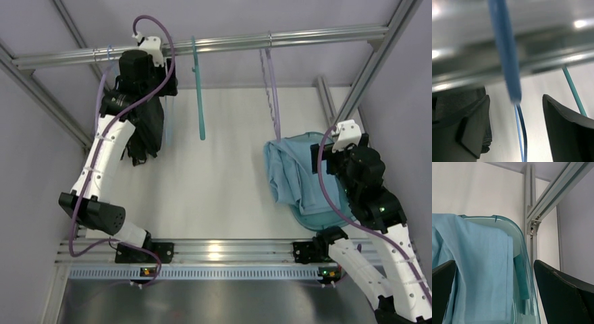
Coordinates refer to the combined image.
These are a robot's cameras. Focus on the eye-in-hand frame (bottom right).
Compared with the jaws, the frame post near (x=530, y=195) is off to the right.
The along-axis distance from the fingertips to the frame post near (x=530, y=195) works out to 397 millimetres.
